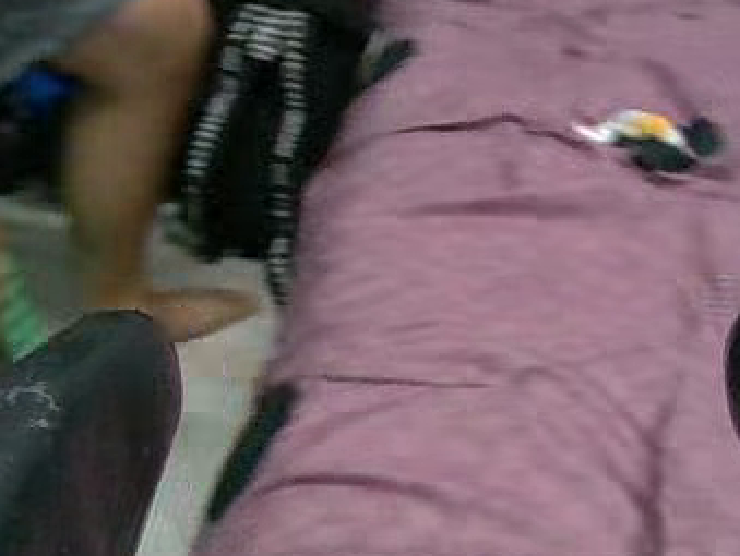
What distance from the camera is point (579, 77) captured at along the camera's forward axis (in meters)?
0.82

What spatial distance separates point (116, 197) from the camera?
3.102 feet

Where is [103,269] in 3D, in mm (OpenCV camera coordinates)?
(-297, -9, 1001)

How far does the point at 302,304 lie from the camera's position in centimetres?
61.9

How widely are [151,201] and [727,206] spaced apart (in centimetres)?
59.3

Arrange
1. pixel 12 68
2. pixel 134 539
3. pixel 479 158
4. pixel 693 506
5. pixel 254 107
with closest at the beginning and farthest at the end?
pixel 134 539
pixel 693 506
pixel 479 158
pixel 12 68
pixel 254 107

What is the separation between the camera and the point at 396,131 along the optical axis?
754 millimetres

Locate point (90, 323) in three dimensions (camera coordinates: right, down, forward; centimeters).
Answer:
(-2.9, 0.5, 9.3)

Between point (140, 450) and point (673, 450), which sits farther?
point (673, 450)

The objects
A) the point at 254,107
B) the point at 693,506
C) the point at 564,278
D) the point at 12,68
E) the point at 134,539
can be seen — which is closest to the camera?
the point at 134,539

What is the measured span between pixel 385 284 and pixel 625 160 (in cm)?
24.4

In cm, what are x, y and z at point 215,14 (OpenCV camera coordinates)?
(-19.2, -32.7, 112.0)

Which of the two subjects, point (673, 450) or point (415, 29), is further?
point (415, 29)

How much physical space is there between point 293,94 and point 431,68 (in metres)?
0.32

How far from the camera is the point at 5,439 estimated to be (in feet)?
0.22

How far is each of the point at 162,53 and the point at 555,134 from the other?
0.38 m

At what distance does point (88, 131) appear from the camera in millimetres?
908

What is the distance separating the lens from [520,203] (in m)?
0.66

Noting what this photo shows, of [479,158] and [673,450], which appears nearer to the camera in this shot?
[673,450]

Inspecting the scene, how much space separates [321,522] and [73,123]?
23.56 inches

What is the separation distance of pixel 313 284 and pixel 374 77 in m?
0.32

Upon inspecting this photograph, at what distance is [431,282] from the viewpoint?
589 mm

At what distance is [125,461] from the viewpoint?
8.8 cm
